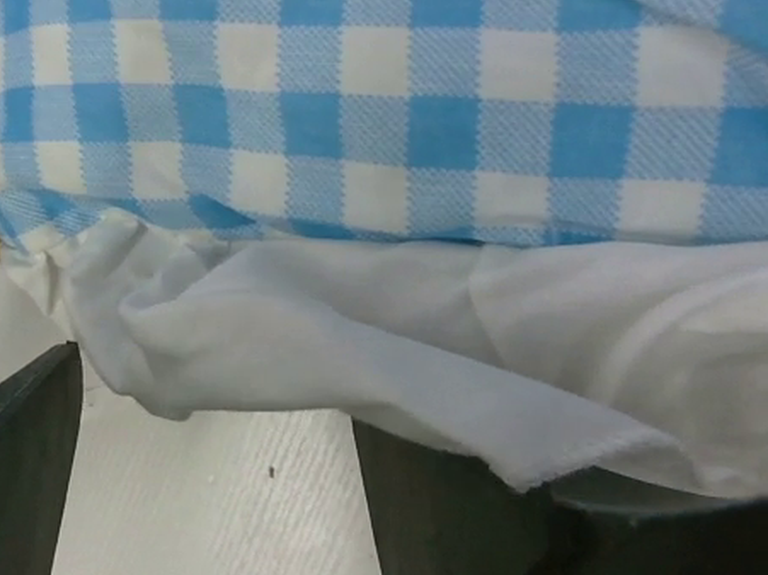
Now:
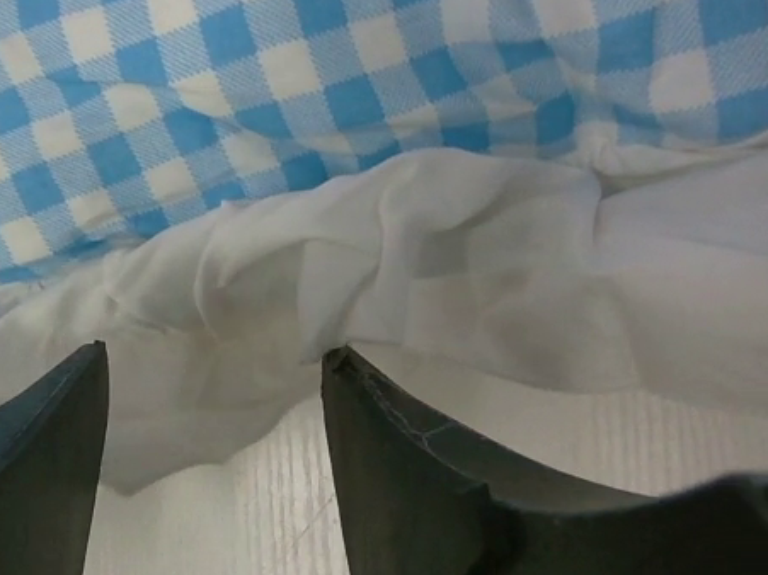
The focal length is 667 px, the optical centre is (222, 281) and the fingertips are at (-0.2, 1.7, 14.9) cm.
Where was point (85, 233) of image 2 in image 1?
[474, 227]
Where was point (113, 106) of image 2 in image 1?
[642, 57]
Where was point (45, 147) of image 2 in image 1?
[490, 75]
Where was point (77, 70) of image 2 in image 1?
out of view
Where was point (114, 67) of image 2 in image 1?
out of view
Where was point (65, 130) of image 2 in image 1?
[537, 62]
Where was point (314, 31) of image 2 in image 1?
out of view
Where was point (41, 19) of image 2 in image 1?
out of view
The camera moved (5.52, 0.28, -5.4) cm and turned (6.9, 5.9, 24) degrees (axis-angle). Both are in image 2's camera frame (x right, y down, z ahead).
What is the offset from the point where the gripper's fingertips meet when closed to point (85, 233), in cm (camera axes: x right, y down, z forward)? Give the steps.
Same point in image 1: (474, 227)
Lens distortion: small
Without the rotation = (474, 227) rotated by (-6.9, -5.9, -24) degrees = (373, 226)
Parallax in x = 373 - 85 = 288 px
Pixels from centre = 373 - 222 = 151 px
Depth = (focal length · move right - pixels from centre · move ahead) / parallax = (667 · 5.52 - 151 · (-5.4)) / 288 = (3681.84 - (-815.4)) / 288 = 4497.24 / 288 = 15.6 cm
Right of the camera = (x - centre x) · depth / focal length = (85 - 222) · 15.6 / 667 = -3.2 cm
Down from the camera = (y - centre y) · depth / focal length = (233 - 281) · 15.6 / 667 = -1.1 cm
From the fingertips = (right, down, depth) - fingertips = (-3.2, -1.1, 15.6) - (-0.2, 1.7, 14.9) = (-3.0, -2.8, 0.7) cm
Between the fingers? no
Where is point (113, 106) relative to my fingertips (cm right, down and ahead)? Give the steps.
Same point in image 1: (642, 57)
Lens distortion: small
Without the rotation = (642, 57) rotated by (-6.9, -5.9, -24) degrees = (440, 27)
Parallax in x = 440 - 113 = 327 px
Pixels from centre = 440 - 222 = 218 px
Depth = (focal length · move right - pixels from centre · move ahead) / parallax = (667 · 5.52 - 218 · (-5.4)) / 327 = (3681.84 - (-1177.2)) / 327 = 4859.04 / 327 = 14.9 cm
Right of the camera = (x - centre x) · depth / focal length = (113 - 222) · 14.9 / 667 = -2.4 cm
Down from the camera = (y - centre y) · depth / focal length = (106 - 281) · 14.9 / 667 = -3.9 cm
From the fingertips = (right, down, depth) - fingertips = (-2.4, -3.9, 14.9) - (-0.2, 1.7, 14.9) = (-2.2, -5.6, 0.0) cm
Between the fingers? no
